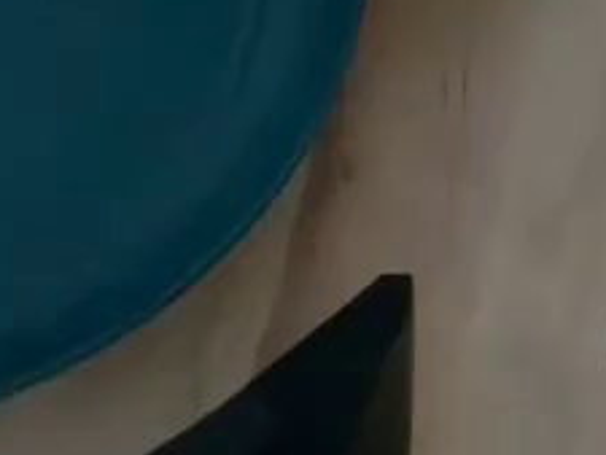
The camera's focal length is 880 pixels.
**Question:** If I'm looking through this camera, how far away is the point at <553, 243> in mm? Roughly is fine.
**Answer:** 199 mm

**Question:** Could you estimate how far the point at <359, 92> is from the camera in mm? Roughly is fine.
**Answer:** 208 mm

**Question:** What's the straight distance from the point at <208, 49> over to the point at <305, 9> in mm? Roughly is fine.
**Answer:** 23 mm

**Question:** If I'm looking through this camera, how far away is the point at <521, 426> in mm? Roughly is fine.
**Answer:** 191 mm

